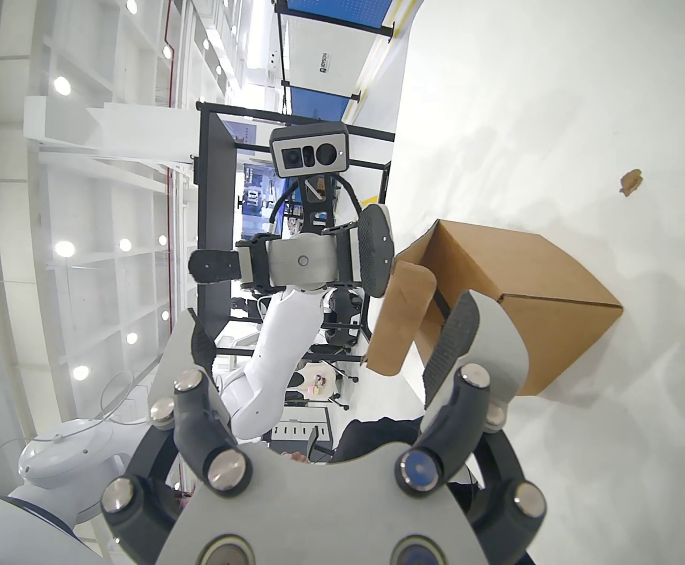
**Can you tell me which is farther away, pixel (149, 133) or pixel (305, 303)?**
pixel (149, 133)

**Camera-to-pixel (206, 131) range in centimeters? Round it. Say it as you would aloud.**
seventy-one centimetres

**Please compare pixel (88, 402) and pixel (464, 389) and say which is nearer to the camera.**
pixel (464, 389)

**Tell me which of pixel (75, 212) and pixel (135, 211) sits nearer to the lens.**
pixel (75, 212)

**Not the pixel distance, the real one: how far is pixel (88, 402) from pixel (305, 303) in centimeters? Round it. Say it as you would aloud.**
four hundred sixty-seven centimetres

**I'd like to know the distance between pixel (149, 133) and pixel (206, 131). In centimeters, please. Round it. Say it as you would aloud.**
two hundred ninety centimetres

